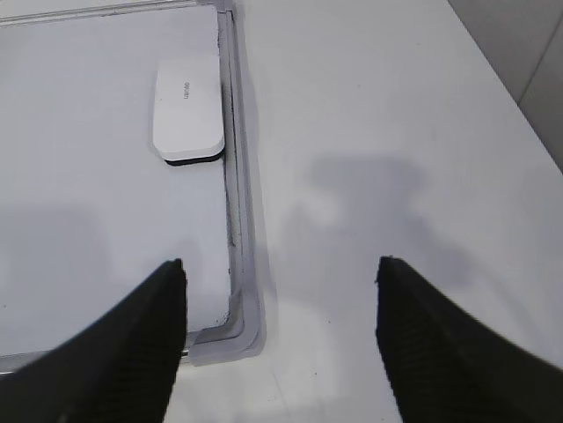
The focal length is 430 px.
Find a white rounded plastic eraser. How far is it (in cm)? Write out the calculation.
Location: (188, 105)
Endpoints: (154, 110), (220, 106)
Size in pixels = √((220 − 154)² + (110 − 106)²) = 66 px
Physical size ≈ 6.0 cm
Depth = focal length × physical size / size in pixels = 430 × 6.0 / 66 = 39.1 cm
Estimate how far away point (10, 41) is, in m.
0.52
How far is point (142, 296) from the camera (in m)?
0.10
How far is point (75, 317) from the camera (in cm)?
31.7
